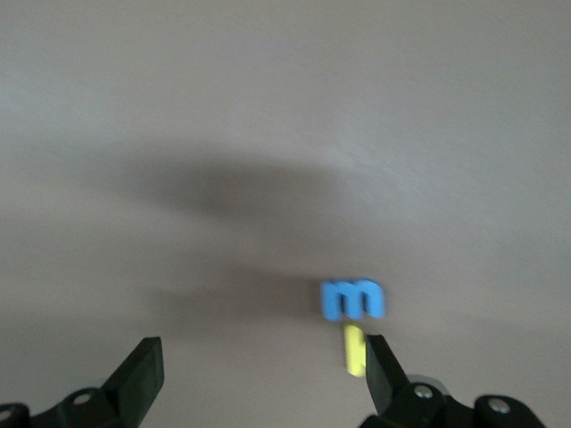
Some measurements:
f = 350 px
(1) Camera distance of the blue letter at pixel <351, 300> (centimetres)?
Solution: 21.3 centimetres
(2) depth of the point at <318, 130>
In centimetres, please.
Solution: 21.1 centimetres
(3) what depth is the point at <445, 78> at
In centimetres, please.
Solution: 20.4 centimetres
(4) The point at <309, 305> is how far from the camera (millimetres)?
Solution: 222 millimetres
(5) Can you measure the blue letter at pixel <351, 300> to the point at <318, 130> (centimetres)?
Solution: 10.6 centimetres
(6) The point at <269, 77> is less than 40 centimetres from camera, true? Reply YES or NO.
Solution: YES
